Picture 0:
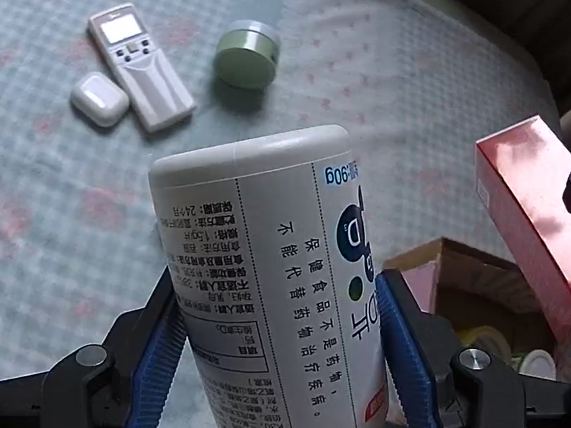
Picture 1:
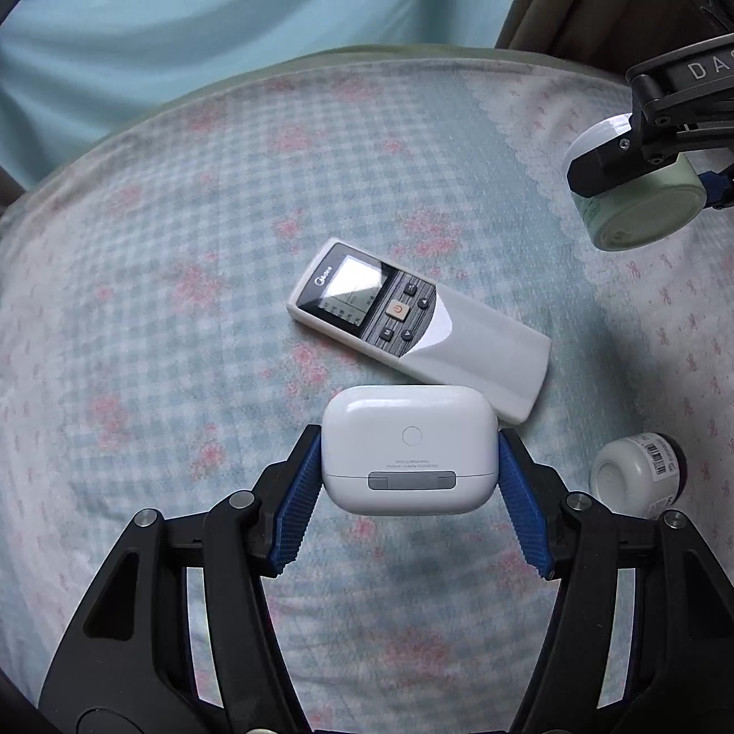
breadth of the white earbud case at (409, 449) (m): 0.054
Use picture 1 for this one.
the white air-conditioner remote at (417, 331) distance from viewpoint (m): 0.195
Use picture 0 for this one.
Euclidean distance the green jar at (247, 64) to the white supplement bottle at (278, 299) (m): 0.380
